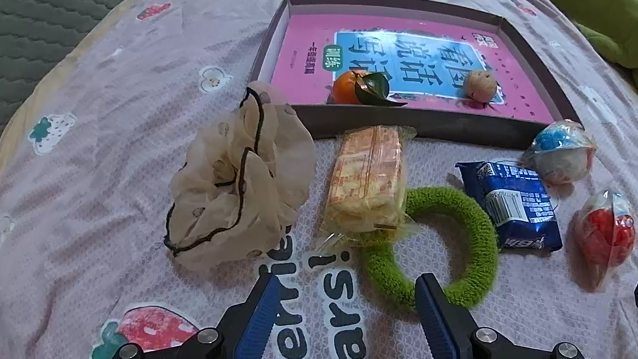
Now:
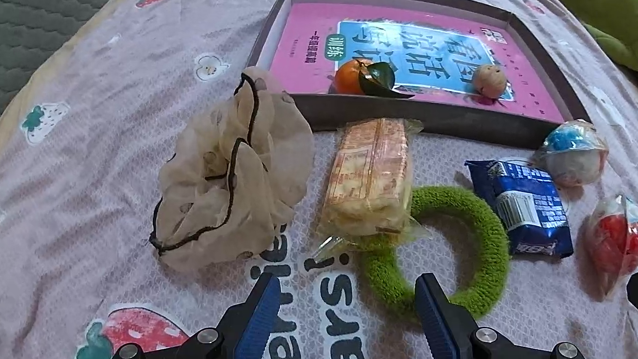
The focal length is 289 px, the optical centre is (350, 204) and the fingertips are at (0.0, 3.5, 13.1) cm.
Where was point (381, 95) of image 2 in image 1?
[376, 104]
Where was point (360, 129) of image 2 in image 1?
[358, 136]
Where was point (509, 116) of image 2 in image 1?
[499, 119]
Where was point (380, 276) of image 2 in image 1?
[379, 269]
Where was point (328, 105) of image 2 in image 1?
[327, 115]
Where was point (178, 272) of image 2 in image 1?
[191, 272]
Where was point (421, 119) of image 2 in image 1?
[415, 125]
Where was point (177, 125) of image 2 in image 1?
[184, 135]
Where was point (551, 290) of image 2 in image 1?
[541, 282]
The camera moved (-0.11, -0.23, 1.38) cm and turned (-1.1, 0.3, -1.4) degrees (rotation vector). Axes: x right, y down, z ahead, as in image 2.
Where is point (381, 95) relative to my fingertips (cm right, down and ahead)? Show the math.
In image 1: (376, 104)
Lens distortion: small
Without the rotation = (376, 104) rotated by (1.1, -0.3, 1.4) degrees = (377, 98)
Parallax in x = 377 - 381 = -4 px, too small to triangulate
Estimated depth ≈ 18.2 cm
Right of the camera ≈ 2.1 cm
Down from the camera ≈ -7.3 cm
From the fingertips = (right, down, depth) - fingertips = (2.1, -7.3, 18.2) - (0.0, 3.5, 13.1) = (2.1, -10.8, 5.1) cm
Would the fingertips close on that exact spot? no
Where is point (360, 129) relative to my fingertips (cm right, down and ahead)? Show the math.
In image 1: (358, 136)
Lens distortion: small
Without the rotation = (358, 136) rotated by (1.1, -0.3, 1.4) degrees = (358, 130)
Parallax in x = 358 - 360 = -2 px, too small to triangulate
Estimated depth ≈ 16.5 cm
Right of the camera = (x - centre x) · depth / focal length = (360 - 350) · 16.5 / 289 = 0.6 cm
Down from the camera = (y - centre y) · depth / focal length = (129 - 204) · 16.5 / 289 = -4.3 cm
From the fingertips = (right, down, depth) - fingertips = (0.6, -4.3, 16.5) - (0.0, 3.5, 13.1) = (0.6, -7.8, 3.4) cm
Would the fingertips close on that exact spot? no
